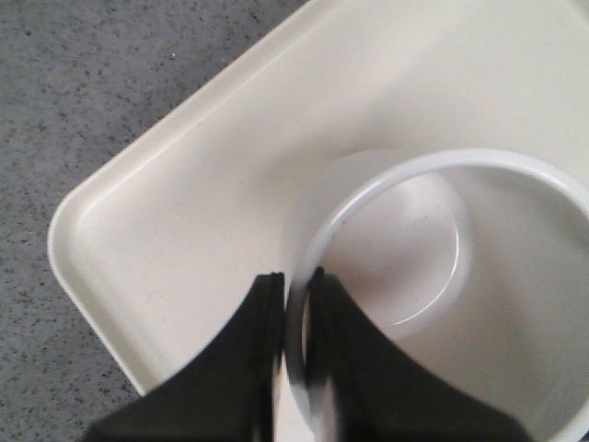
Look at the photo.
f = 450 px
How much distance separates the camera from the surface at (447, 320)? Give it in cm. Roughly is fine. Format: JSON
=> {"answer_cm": 19}
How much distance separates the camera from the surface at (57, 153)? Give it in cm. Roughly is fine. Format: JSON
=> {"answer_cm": 25}
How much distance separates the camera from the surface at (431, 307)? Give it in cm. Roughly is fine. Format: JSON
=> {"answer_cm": 20}
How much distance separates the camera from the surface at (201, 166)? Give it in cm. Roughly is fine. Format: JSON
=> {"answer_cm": 24}
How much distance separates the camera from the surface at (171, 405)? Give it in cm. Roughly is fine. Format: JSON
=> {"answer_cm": 6}
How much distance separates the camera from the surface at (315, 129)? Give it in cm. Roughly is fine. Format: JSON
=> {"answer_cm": 24}
